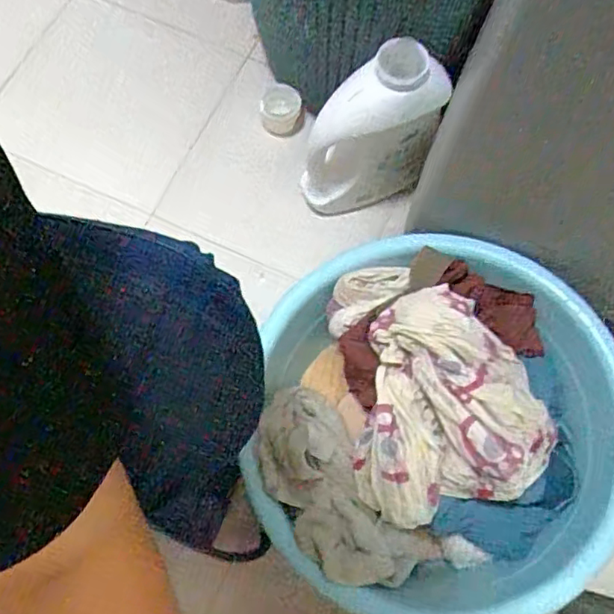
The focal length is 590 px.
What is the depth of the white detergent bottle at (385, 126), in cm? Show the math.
Edges: (408, 36), (338, 215)
Actual span ~ 23.7 cm
Span in pixels = sqrt((408 - 338)**2 + (215 - 36)**2) = 192 px
Depth = focal length * actual span / span in pixels = 590 * 23.7 / 192 = 72.8 cm
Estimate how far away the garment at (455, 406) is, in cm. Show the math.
Edges: (426, 288), (426, 525)
Actual span ~ 22.3 cm
Span in pixels = 525 - 288 = 237 px
Depth = focal length * actual span / span in pixels = 590 * 22.3 / 237 = 55.5 cm
